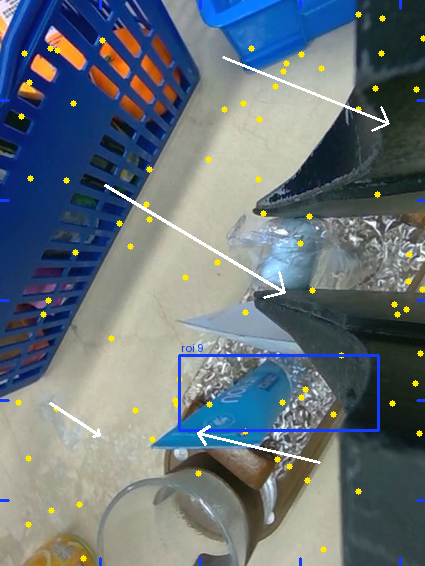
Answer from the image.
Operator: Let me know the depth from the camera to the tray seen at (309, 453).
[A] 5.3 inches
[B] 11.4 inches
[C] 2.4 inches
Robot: [B] 11.4 inches
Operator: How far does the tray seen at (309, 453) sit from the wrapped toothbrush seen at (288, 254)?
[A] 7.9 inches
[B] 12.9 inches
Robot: [A] 7.9 inches
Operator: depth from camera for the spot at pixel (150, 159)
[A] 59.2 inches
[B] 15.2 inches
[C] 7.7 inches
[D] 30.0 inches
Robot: [B] 15.2 inches
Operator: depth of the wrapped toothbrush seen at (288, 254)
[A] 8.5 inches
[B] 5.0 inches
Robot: [B] 5.0 inches
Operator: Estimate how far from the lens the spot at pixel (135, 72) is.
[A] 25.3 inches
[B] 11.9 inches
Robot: [B] 11.9 inches
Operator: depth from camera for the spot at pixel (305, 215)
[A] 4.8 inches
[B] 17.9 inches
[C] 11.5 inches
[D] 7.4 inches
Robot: [A] 4.8 inches
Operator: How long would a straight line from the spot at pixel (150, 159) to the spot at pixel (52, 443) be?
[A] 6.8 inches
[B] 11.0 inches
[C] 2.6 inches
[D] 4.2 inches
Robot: [B] 11.0 inches
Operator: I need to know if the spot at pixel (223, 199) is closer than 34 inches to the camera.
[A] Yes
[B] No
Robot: [A] Yes
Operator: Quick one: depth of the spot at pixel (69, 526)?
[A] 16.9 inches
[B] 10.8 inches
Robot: [A] 16.9 inches
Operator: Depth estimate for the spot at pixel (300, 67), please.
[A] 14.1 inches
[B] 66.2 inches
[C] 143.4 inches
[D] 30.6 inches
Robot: [A] 14.1 inches
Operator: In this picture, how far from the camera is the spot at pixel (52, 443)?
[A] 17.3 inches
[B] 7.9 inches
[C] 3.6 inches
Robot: [A] 17.3 inches
